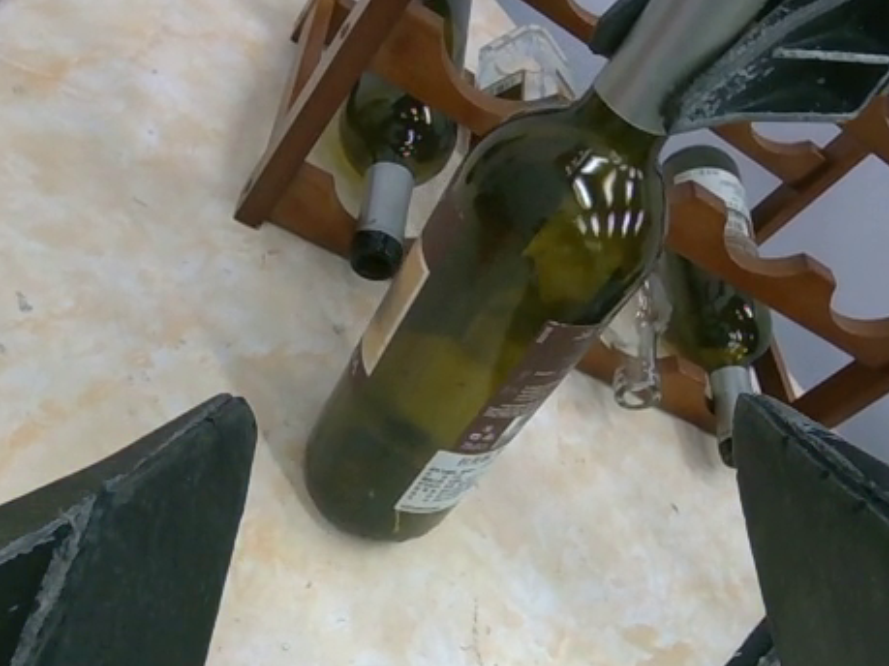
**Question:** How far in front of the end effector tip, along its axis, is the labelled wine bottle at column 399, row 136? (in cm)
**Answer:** 31.8 cm.

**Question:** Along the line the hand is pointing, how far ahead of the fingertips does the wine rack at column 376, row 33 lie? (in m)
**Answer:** 0.261 m.

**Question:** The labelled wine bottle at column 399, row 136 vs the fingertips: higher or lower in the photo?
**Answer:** Higher.

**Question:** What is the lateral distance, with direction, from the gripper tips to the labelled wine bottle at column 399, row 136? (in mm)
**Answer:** 54 mm to the left.

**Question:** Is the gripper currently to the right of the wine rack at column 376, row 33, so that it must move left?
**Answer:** Yes.

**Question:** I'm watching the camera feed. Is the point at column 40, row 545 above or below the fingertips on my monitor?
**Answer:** Below.

